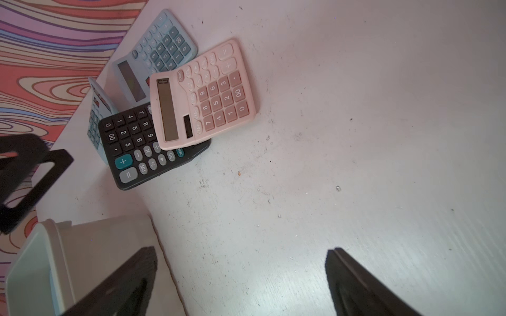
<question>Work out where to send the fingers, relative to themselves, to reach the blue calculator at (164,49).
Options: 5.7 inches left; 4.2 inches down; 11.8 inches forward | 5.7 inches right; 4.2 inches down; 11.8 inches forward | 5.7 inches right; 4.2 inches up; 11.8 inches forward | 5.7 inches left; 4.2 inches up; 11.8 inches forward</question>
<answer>5.7 inches left; 4.2 inches up; 11.8 inches forward</answer>
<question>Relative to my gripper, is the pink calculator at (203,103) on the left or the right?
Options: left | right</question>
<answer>left</answer>
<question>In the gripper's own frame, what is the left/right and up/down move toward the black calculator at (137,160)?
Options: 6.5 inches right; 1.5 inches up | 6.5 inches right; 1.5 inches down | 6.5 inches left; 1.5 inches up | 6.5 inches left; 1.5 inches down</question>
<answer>6.5 inches left; 1.5 inches down</answer>
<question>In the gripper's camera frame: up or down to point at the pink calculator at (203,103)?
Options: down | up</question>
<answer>up</answer>
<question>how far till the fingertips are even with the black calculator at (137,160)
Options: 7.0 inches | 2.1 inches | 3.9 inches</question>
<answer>7.0 inches</answer>
